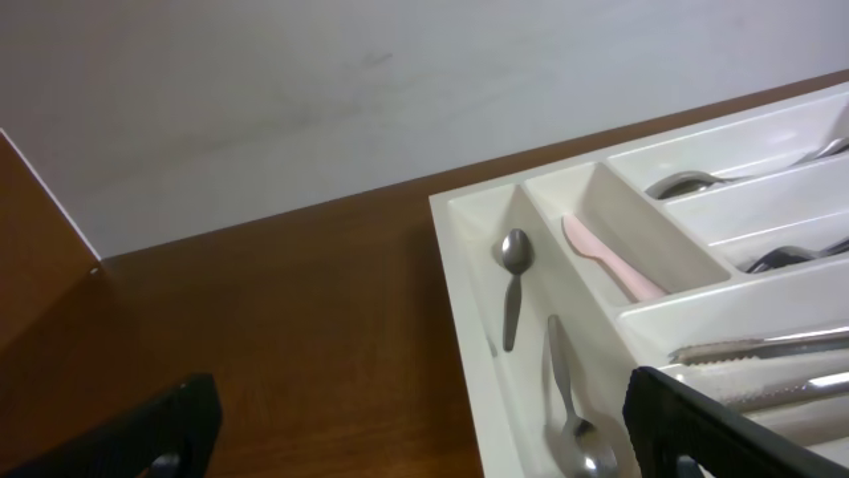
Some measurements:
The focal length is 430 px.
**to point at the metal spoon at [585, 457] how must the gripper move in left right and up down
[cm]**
right: 8.8, then down: 13.7

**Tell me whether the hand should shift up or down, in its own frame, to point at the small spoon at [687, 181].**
down

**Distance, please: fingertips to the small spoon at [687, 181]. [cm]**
41.3

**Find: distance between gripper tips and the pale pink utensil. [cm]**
31.8

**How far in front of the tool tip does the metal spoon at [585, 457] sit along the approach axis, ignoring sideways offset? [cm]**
8.7

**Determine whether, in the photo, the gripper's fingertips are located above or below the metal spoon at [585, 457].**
above

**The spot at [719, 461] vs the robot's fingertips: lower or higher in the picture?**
lower

